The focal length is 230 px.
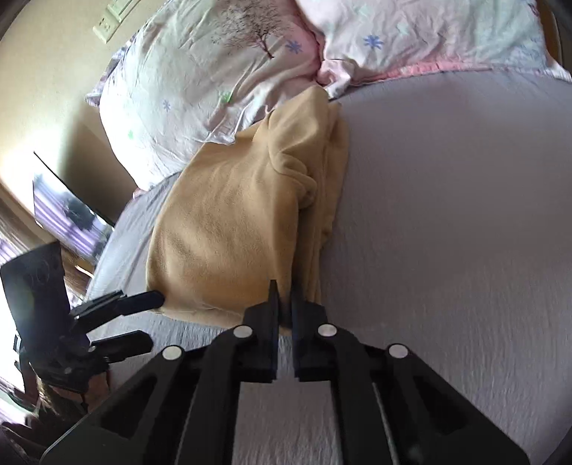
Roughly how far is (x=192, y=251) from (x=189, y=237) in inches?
0.58

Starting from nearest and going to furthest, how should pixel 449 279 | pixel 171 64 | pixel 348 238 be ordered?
pixel 449 279 → pixel 348 238 → pixel 171 64

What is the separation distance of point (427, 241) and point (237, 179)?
0.491 ft

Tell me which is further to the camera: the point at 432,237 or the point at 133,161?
the point at 133,161

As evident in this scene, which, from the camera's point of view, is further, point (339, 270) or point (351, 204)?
point (351, 204)

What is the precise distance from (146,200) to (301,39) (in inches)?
19.05

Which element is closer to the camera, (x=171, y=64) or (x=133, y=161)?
(x=171, y=64)

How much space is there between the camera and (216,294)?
144 mm

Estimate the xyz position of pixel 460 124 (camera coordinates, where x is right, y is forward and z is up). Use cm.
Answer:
(17.3, 16.0, 10.7)

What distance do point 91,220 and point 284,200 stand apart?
2.992 m

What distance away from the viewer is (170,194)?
22.9 cm

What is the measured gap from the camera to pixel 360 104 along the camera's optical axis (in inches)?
10.27

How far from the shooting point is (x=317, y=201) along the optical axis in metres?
0.150

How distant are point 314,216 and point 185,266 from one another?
0.104m

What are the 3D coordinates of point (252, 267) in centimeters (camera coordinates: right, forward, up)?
(-1.9, 13.2, -2.1)

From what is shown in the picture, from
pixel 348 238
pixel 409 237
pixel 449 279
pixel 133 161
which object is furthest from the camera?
pixel 133 161

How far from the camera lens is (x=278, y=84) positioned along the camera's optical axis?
0.291 meters

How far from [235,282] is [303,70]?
0.324 meters

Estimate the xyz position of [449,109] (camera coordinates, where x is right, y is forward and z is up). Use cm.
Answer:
(17.9, 17.7, 13.4)

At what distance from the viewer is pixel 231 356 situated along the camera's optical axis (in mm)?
67

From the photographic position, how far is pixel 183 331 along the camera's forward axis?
19.0 cm

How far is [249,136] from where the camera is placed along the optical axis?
29.1cm

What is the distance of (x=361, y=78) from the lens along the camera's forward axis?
10.89 inches
